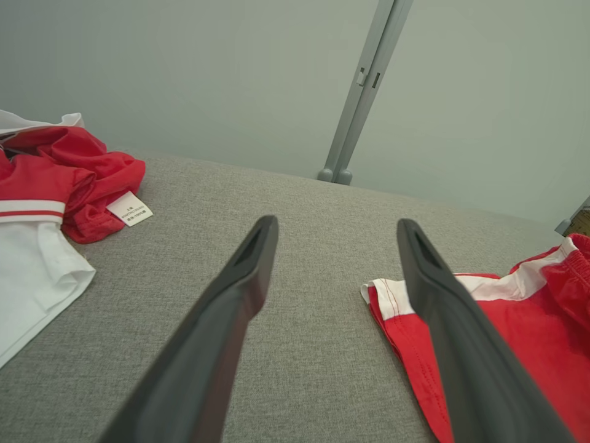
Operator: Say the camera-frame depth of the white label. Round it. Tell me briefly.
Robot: Its depth is about 26 centimetres.
